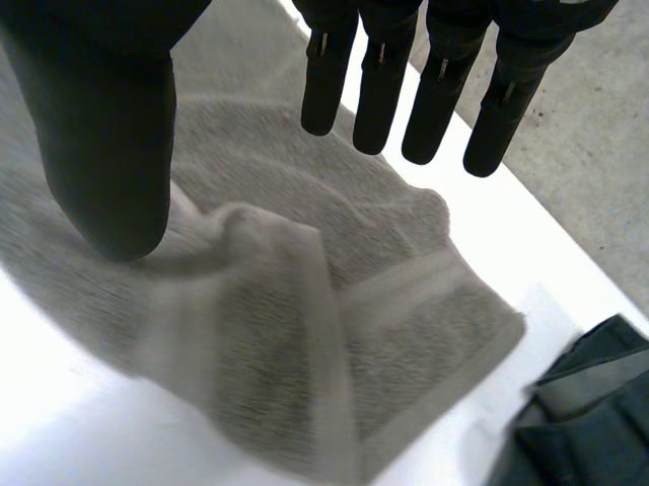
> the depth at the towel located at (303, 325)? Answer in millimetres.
About 231 millimetres
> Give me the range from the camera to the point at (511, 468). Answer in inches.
About 9.3 inches
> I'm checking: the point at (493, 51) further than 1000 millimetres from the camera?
No
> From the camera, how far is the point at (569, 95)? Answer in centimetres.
About 50.5 centimetres
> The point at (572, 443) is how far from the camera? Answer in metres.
About 0.220 metres
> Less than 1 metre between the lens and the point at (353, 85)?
Yes
